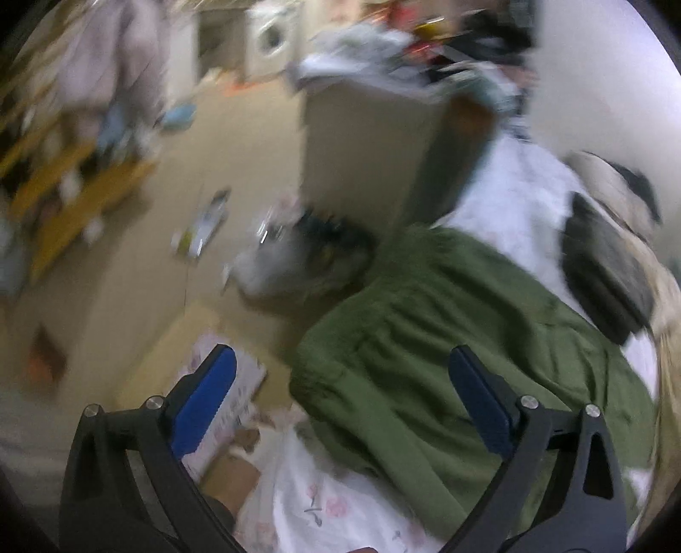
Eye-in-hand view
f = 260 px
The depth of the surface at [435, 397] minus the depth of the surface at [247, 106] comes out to -136.5 centimeters.
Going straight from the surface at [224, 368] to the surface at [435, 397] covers 17.5 centimeters.
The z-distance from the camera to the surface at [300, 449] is 20.0 centimeters.
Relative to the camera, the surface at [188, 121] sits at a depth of 127.7 centimeters.
